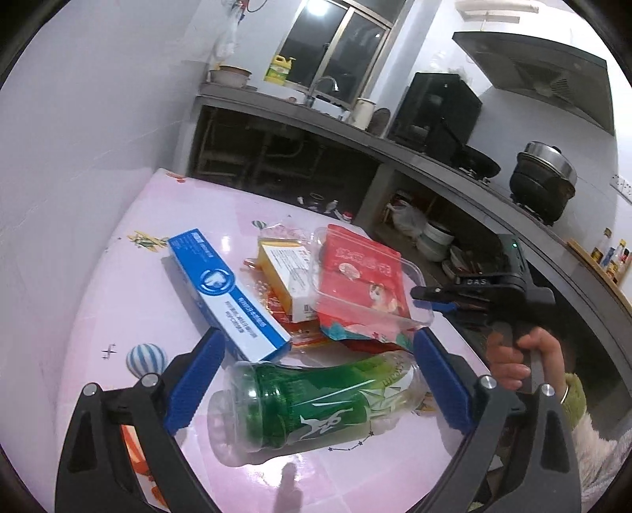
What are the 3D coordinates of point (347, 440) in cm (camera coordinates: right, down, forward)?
(2.9, 16.2, 18.2)

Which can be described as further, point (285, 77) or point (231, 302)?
point (285, 77)

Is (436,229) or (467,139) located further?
(467,139)

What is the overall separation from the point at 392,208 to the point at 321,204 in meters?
0.440

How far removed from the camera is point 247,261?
35.5 cm

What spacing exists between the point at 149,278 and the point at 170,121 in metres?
0.554

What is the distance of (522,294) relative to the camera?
17.5cm

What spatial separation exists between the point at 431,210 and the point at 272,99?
1.060 metres

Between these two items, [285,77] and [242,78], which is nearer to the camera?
[242,78]

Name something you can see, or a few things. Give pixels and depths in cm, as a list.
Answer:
- green bottle [316, 402]: 14.7 cm

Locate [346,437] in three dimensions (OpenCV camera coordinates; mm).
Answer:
(28, 160, 184)

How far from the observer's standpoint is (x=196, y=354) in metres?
0.088

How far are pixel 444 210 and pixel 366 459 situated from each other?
1.481 meters

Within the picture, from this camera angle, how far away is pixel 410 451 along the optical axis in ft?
0.602

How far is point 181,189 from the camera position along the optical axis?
47.5 cm

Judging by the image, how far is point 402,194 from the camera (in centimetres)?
119.6

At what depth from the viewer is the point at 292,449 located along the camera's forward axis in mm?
160

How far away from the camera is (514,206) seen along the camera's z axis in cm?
53.5
